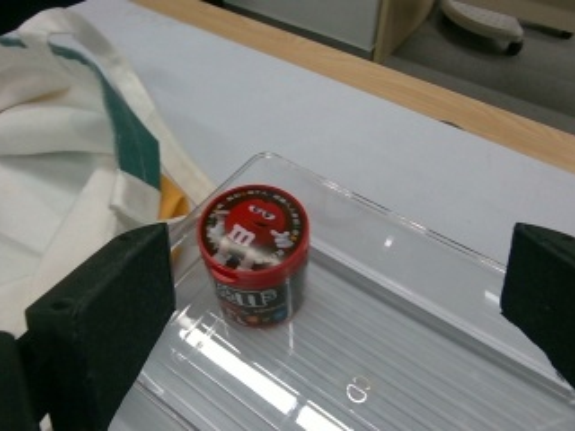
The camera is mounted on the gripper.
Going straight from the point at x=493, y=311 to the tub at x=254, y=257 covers 18.0 centimeters.
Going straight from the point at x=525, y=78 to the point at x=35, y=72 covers 167.7 centimeters.
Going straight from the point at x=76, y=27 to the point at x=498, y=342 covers 42.4 centimeters.
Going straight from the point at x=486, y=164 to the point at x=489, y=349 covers 18.5 centimeters.
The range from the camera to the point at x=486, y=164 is 36.3 centimeters.
